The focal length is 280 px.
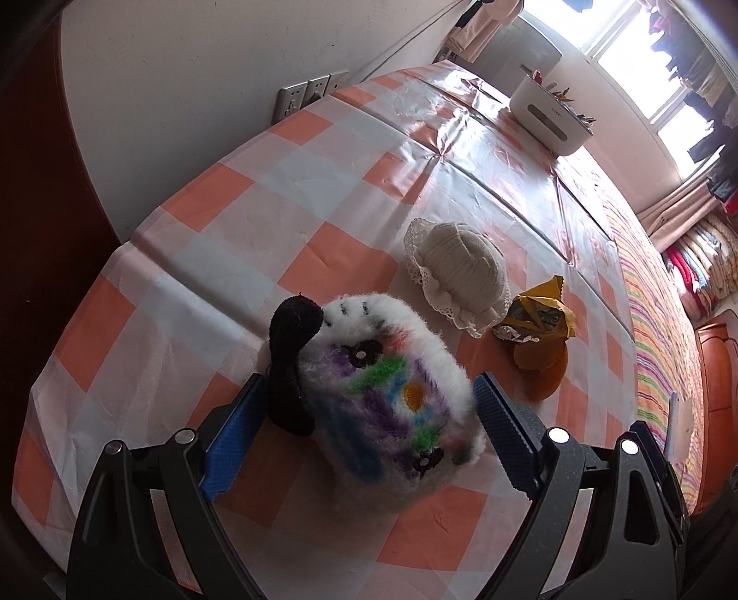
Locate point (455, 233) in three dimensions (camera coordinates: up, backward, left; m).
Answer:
(0.040, -0.154, -0.049)

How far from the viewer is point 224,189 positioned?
0.517ft

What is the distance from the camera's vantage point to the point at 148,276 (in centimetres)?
11.8

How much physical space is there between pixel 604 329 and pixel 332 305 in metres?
0.352

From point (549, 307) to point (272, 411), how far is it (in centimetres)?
16.3

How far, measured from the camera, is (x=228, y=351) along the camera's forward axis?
0.122 meters

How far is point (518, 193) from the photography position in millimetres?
305

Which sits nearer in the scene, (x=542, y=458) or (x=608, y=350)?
(x=542, y=458)

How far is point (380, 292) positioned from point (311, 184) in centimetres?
9.1

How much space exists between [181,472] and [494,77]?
209.7 cm

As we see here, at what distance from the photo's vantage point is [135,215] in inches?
11.89

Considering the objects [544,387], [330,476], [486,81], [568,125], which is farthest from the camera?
[486,81]

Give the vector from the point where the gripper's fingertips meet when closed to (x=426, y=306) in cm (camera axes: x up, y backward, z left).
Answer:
(3.3, -4.4, -3.5)

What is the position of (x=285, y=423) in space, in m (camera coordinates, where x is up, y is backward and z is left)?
(-0.048, -0.104, 0.034)

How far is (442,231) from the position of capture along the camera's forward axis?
0.517ft

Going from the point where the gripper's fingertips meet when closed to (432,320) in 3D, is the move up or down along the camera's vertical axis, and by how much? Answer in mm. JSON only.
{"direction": "up", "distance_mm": 25}

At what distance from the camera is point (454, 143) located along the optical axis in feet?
0.964

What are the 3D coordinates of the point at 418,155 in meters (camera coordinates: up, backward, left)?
(0.146, -0.250, -0.047)

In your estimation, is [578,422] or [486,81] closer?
[578,422]

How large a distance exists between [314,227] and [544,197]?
35.4cm

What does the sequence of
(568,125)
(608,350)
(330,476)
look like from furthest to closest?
1. (568,125)
2. (608,350)
3. (330,476)

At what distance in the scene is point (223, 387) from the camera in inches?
4.50

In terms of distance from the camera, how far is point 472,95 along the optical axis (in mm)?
449

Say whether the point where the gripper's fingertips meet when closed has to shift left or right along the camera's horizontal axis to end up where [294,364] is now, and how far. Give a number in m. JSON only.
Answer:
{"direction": "left", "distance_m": 0.026}

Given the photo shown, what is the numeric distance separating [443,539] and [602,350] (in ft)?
0.915

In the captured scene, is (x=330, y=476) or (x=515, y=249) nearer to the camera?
(x=330, y=476)

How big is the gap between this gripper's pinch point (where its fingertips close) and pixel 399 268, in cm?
7.8
